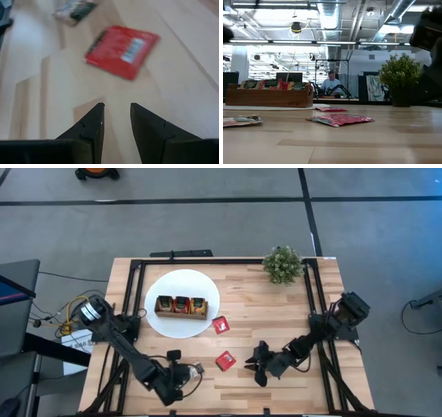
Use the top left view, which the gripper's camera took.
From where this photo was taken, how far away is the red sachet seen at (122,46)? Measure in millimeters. 173 mm
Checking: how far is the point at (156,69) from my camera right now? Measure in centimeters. 15.1 cm
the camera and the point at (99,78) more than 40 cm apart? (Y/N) N
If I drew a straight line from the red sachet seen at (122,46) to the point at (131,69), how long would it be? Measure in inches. 1.4 in
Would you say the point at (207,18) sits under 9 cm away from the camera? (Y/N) N
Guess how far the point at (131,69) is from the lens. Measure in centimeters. 15.4 cm
